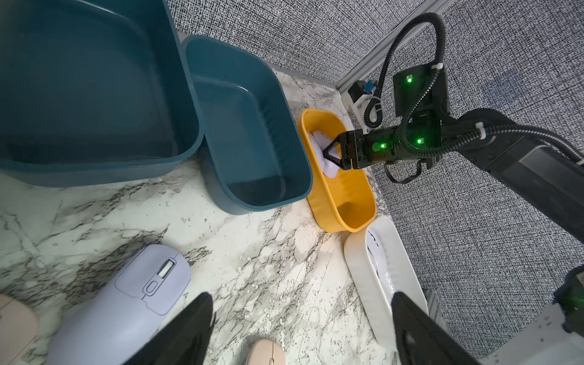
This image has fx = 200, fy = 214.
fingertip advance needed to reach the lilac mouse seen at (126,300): 47 mm
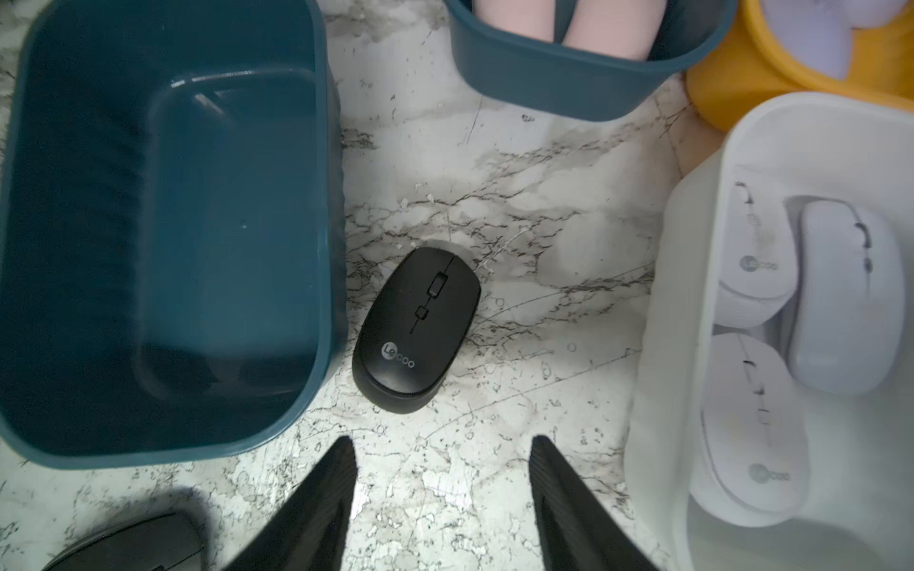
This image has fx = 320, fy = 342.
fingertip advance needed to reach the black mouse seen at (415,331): 92 mm
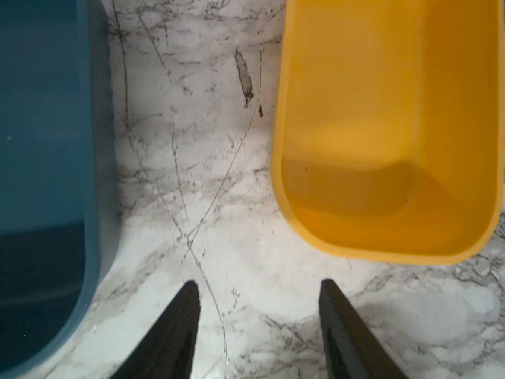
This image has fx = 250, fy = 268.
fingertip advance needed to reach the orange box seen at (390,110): 166 mm
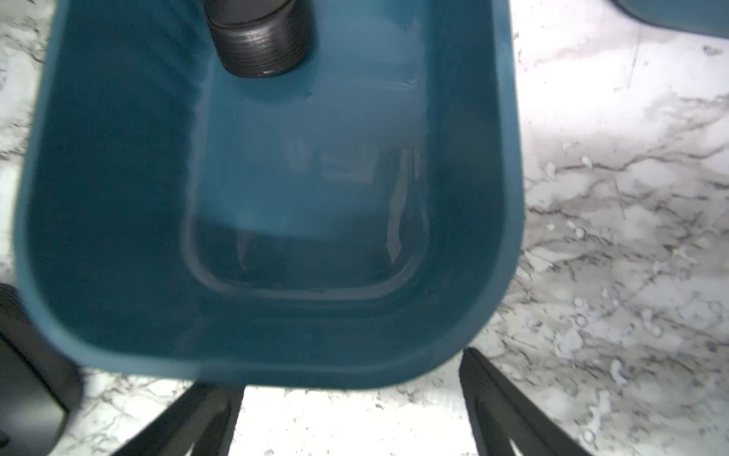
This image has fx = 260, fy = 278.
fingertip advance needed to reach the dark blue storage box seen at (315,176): 77 mm
